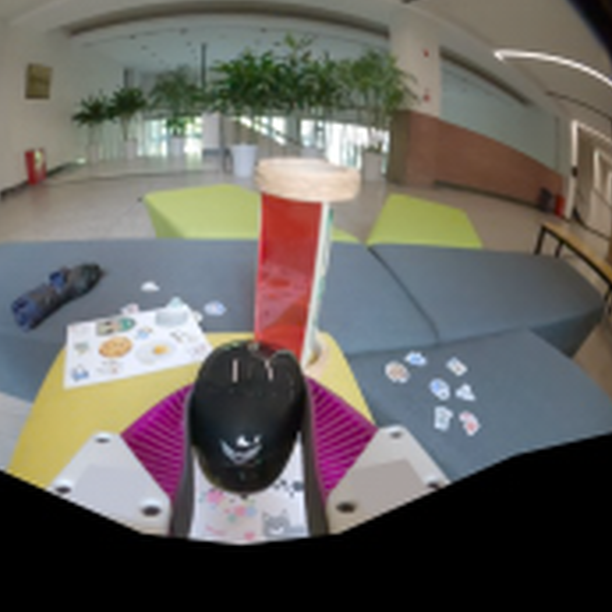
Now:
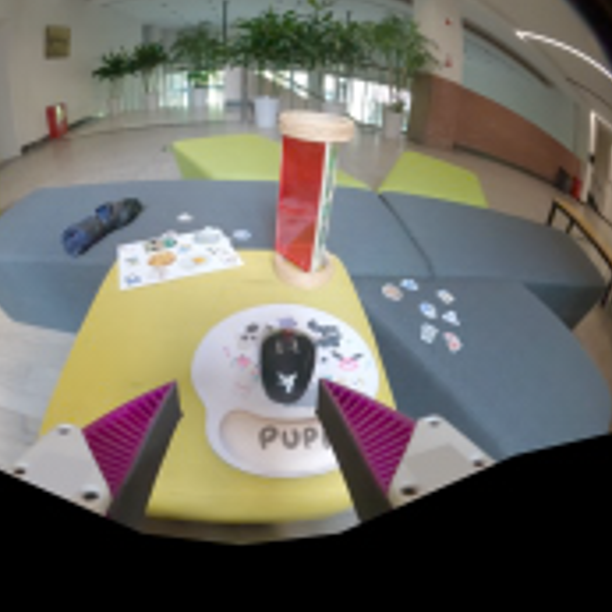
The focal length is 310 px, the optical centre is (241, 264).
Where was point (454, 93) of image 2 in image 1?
[434, 128]
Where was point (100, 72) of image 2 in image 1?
[79, 117]
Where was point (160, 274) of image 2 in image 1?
[113, 368]
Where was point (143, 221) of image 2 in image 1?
[103, 290]
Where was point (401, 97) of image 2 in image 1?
[380, 137]
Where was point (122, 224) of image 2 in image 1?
[78, 294]
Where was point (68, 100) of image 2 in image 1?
[48, 145]
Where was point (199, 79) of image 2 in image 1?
[178, 127]
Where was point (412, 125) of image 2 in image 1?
[391, 166]
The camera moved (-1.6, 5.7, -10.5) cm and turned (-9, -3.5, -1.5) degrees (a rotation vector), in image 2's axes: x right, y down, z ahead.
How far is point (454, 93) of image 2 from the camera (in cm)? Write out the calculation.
Match in image 1: (434, 128)
Lens distortion: too large to triangulate
Depth by eye: about 324.1 cm
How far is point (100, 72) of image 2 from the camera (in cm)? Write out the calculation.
Match in image 1: (79, 117)
Lens distortion: too large to triangulate
Depth by eye: about 499.3 cm
